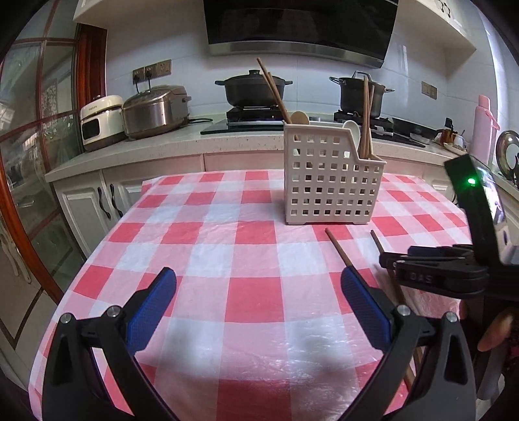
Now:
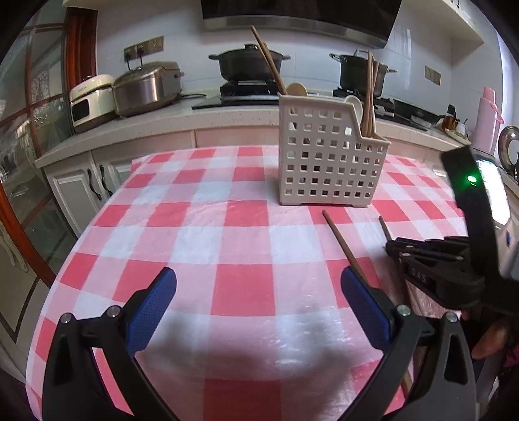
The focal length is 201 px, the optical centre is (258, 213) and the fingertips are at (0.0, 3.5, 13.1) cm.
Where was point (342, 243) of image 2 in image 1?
[344, 257]
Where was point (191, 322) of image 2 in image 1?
[204, 329]
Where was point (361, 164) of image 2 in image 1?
[359, 184]
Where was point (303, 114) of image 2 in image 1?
[305, 140]
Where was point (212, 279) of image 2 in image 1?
[225, 291]
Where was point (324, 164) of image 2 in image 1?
[326, 186]
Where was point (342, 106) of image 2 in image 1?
[340, 132]
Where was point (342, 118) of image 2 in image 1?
[340, 142]
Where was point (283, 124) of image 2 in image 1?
[288, 150]
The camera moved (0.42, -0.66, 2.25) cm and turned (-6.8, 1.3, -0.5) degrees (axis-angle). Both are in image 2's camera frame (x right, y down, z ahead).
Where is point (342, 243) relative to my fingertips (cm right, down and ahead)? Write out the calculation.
Match in image 1: (344, 257)
Lens distortion: too large to triangulate
Depth by eye ≈ 21.7 cm
Right of the camera ≈ 9.7 cm
Down from the camera ≈ 3.5 cm
From the fingertips = (right, down, depth) - fingertips = (9.7, 3.5, 21.7) - (0.0, 3.5, 13.1) = (9.7, 0.0, 8.6) cm
Would closing now pinch that exact spot? no
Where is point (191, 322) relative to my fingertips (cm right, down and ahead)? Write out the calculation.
Match in image 1: (204, 329)
Lens distortion: significant, but it mostly cancels in the depth
Without the rotation = (204, 329) rotated by (6.8, -1.3, 0.5) degrees = (201, 299)
Shift in y = 299 - 322 = -23 px
Pixels from centre = 299 - 213 = 86 px
Depth = (focal length · move down - pixels from centre · move ahead) / shift = (201 · (-0.66) - 86 · 2.25) / (-23) = (-132.66 - 193.5) / (-23) = -326.16 / (-23) = 14.2 cm
Right of the camera ≈ -5.6 cm
Down from the camera ≈ 9.1 cm
From the fingertips = (right, down, depth) - fingertips = (-5.6, 9.1, 14.2) - (0.0, 3.5, 13.1) = (-5.6, 5.6, 1.1) cm
Would closing now pinch that exact spot? no
